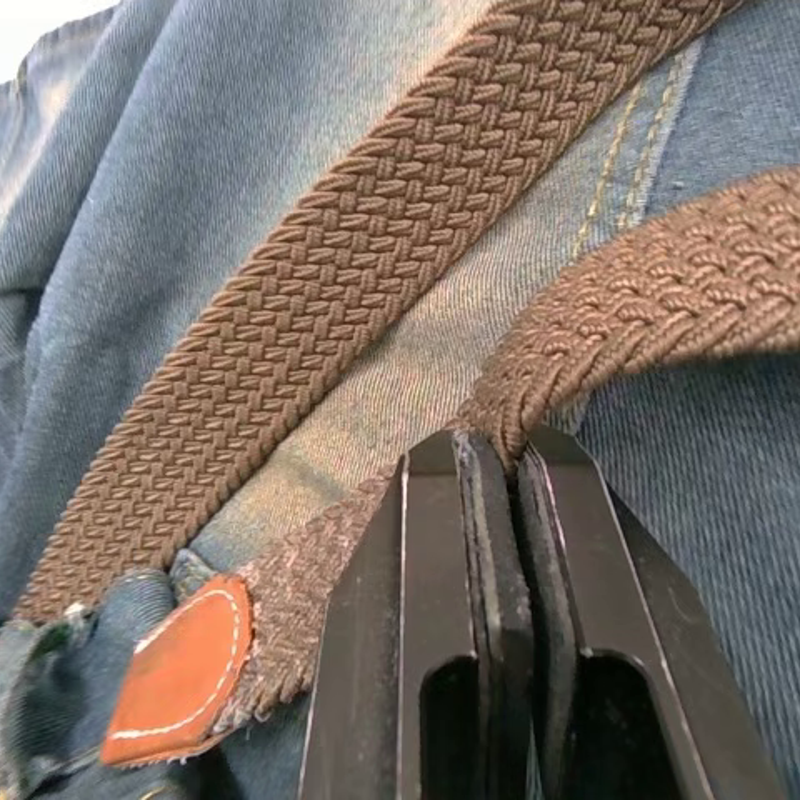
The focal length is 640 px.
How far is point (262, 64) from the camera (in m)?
0.15
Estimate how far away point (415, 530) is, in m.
0.07
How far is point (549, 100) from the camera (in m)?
0.11
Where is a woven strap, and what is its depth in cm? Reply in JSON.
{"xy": [380, 225], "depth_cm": 12.6}
